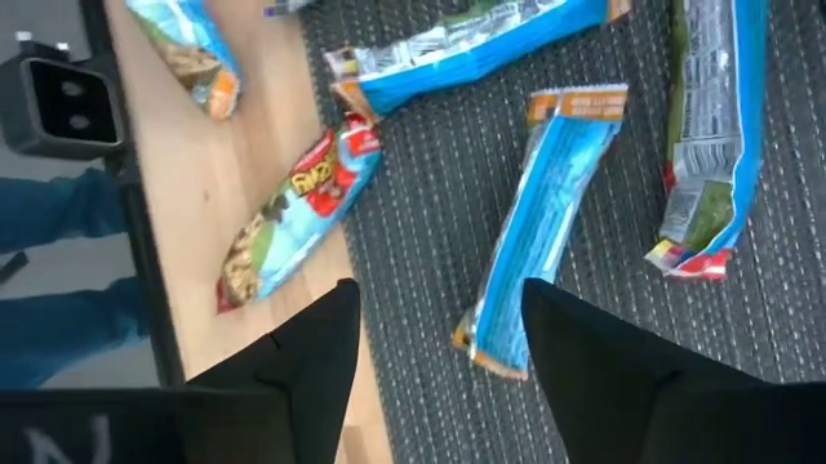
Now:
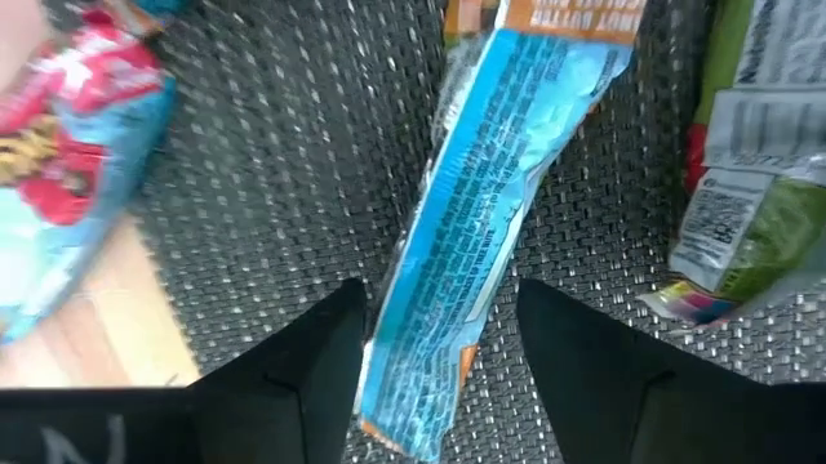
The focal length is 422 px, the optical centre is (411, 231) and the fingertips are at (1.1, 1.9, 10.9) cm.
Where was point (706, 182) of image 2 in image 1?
[675, 190]
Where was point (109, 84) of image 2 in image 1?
[362, 145]
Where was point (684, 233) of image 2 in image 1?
[666, 218]
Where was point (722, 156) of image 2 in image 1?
[683, 175]
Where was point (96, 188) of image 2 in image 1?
[344, 196]
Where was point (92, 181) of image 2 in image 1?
[344, 192]
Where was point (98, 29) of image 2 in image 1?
[357, 121]
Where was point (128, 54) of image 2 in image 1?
[369, 132]
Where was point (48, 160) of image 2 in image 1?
[323, 182]
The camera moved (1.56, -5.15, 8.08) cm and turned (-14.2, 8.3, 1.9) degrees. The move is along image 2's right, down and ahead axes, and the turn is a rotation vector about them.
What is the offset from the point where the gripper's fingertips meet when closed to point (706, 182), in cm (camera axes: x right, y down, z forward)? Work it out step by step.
In image 1: (675, 190)
Lens distortion: small
With the camera's turn undone = (675, 190) rotated by (14.2, -8.3, -1.9) degrees = (605, 79)
Disparity in y = 79 - 182 = -103 px
Pixels from centre = 79 - 231 = -152 px
Depth = (focal length * move down - pixels from centre * move ahead) / disparity = (422 * (-5.15) - (-152) * 8.08) / (-103) = (-2173.3 - (-1228.16)) / (-103) = -945.14 / (-103) = 9.2 cm
Right of the camera = (x - centre x) * depth / focal length = (706 - 411) * 9.2 / 422 = 6.4 cm
Down from the camera = (y - centre y) * depth / focal length = (182 - 231) * 9.2 / 422 = -1.1 cm
From the fingertips = (right, down, depth) - fingertips = (6.4, -1.1, 9.2) - (1.1, 1.9, 10.9) = (5.3, -3.0, -1.7) cm
Would the fingertips close on that exact spot? no
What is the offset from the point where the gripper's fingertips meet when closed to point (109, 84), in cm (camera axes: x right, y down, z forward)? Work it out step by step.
In image 1: (362, 145)
Lens distortion: small
With the camera's turn undone = (362, 145) rotated by (14.2, -8.3, -1.9) degrees = (286, 26)
Disparity in x = 286 - 109 = 177 px
Pixels from centre = 286 - 411 = -125 px
Depth = (focal length * move right - pixels from centre * move ahead) / disparity = (422 * 1.56 - (-125) * 8.08) / 177 = (658.32 - (-1010)) / 177 = 1668.32 / 177 = 9.4 cm
Right of the camera = (x - centre x) * depth / focal length = (109 - 411) * 9.4 / 422 = -6.7 cm
Down from the camera = (y - centre y) * depth / focal length = (84 - 231) * 9.4 / 422 = -3.3 cm
From the fingertips = (right, down, depth) - fingertips = (-6.7, -3.3, 9.4) - (1.1, 1.9, 10.9) = (-7.8, -5.2, -1.5) cm
Would the fingertips close on that exact spot? no
